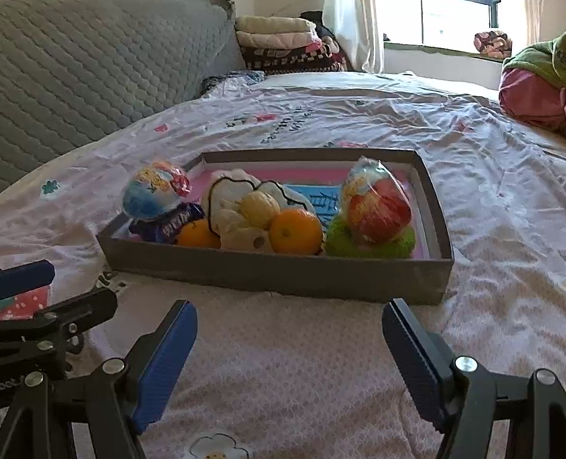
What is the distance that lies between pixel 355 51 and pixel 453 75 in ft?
3.235

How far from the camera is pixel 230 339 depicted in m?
0.177

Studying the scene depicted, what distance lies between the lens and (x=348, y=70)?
224.7 centimetres

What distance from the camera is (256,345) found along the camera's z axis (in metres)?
0.171

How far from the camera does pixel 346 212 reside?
0.699 ft

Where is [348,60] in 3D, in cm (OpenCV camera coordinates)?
(54.0, -142.1, 221.7)

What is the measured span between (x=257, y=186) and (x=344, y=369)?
0.523ft

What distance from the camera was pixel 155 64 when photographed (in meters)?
0.992

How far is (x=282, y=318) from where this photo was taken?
0.622 feet

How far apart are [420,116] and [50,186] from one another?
77.7 cm

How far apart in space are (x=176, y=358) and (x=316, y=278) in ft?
0.395

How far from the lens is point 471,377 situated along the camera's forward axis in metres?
0.062

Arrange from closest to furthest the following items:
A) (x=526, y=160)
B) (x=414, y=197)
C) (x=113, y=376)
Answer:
(x=113, y=376) < (x=414, y=197) < (x=526, y=160)

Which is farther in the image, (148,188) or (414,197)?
(414,197)

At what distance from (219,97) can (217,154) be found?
1.982ft

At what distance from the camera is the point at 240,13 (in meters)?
2.038

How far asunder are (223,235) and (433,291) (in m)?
0.153

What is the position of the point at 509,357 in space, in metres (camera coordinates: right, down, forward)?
(0.136, 0.079, 0.133)

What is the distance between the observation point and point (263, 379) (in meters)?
0.150

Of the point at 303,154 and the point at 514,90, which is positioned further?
the point at 514,90

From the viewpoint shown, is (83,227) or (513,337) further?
(83,227)

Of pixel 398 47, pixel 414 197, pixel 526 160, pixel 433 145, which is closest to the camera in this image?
pixel 414 197

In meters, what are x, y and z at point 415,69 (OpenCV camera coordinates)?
(1.215, -1.481, 2.309)
